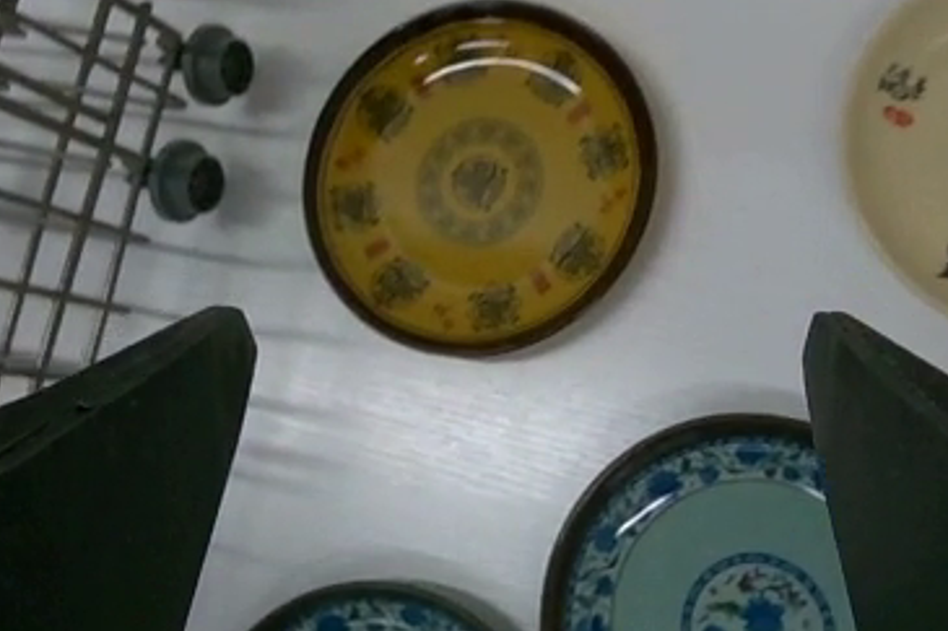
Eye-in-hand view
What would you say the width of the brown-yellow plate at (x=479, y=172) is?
0.148 metres
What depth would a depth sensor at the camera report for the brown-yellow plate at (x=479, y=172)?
0.428 metres
